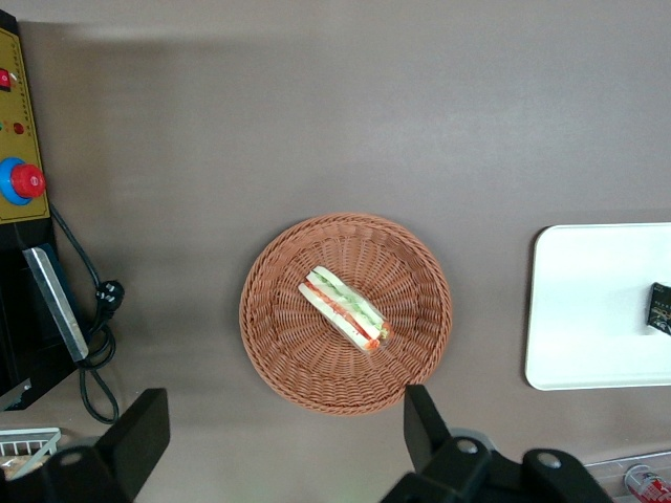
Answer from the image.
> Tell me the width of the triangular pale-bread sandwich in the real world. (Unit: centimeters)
5.2 cm
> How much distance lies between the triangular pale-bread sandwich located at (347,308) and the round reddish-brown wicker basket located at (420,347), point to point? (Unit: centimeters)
15.3 cm
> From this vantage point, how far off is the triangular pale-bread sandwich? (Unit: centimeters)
51.4 cm
